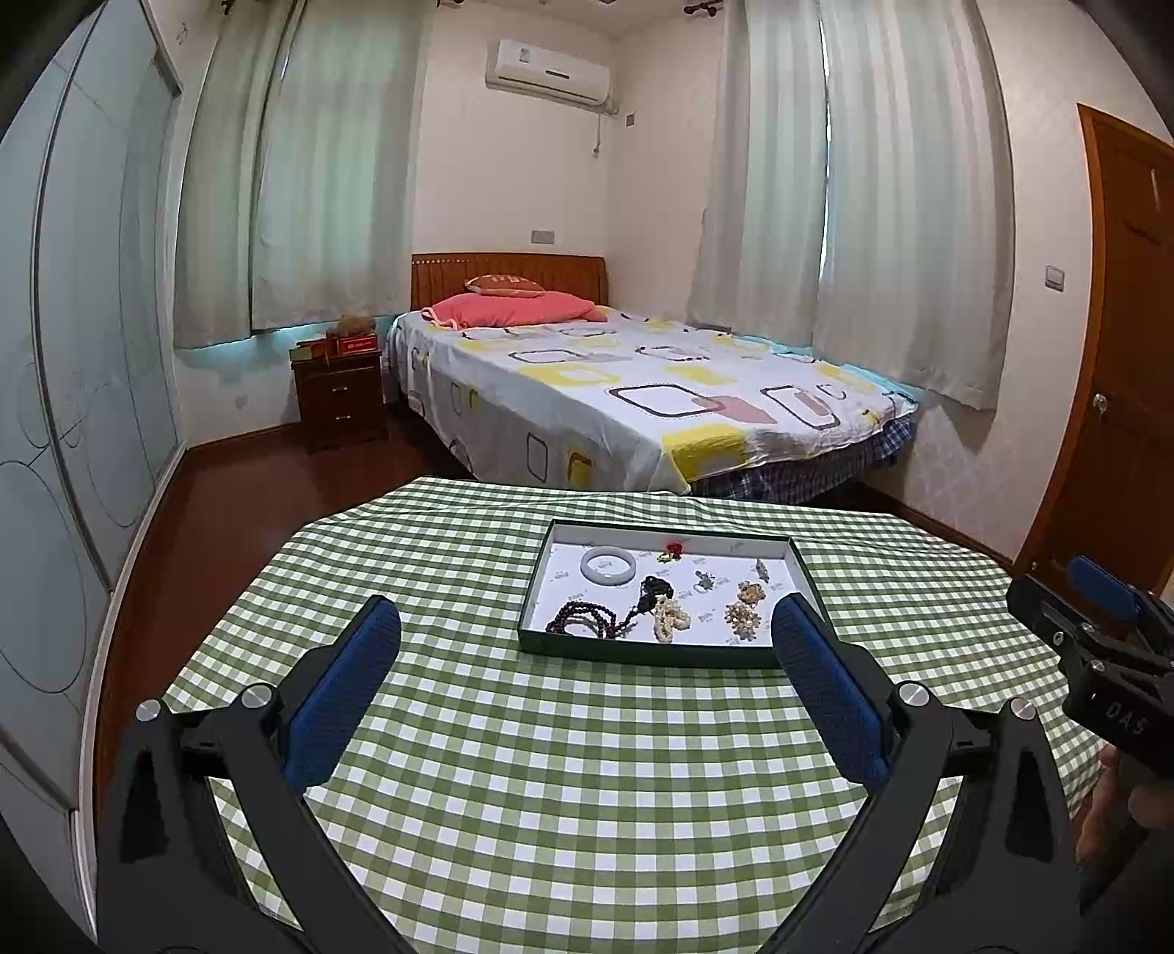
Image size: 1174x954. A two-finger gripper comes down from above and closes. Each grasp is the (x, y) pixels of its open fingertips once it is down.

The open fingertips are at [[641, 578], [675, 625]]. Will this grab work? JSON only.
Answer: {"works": true}

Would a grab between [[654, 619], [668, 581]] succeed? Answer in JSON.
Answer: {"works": true}

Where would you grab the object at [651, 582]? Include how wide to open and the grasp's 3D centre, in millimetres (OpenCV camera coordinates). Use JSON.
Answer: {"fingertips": [[627, 583], [685, 594]], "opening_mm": 71, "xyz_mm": [80, 136, 519]}

